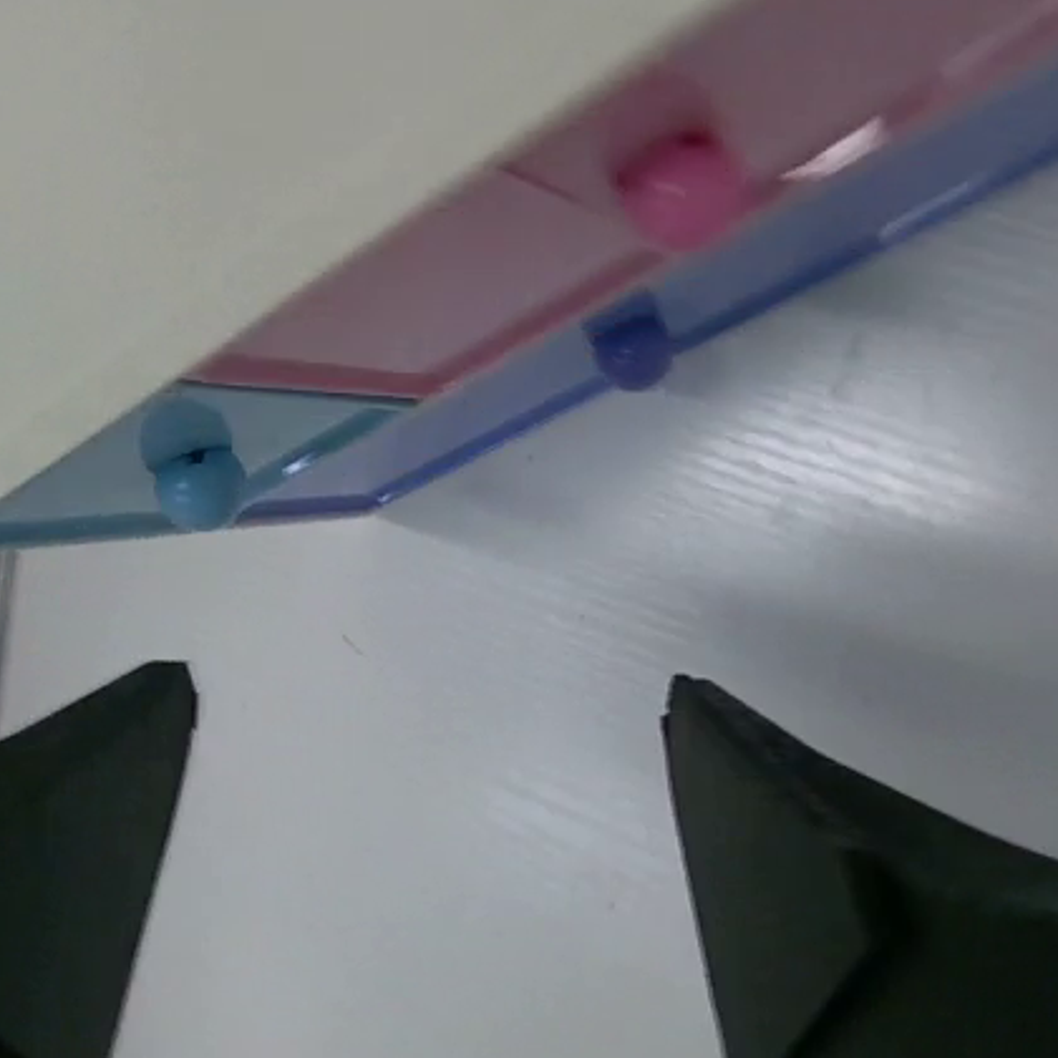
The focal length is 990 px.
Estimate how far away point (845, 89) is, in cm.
16.0
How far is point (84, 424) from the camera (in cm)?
17.3
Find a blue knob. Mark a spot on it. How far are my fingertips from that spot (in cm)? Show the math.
Where the fingertips would meet: at (423, 694), depth ≈ 14.9 cm
Blue knob: at (202, 484), depth ≈ 20.7 cm
Ahead = object depth - fingertip depth = 20.7 - 14.9 = 5.8 cm
Right of the fingertips ≈ -4.8 cm
Down from the fingertips ≈ -3.7 cm
Distance = √(ahead² + right² + down²) = √(5.8² + (-4.8)² + (-3.7)²) = 8.4 cm
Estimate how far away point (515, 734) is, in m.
0.318
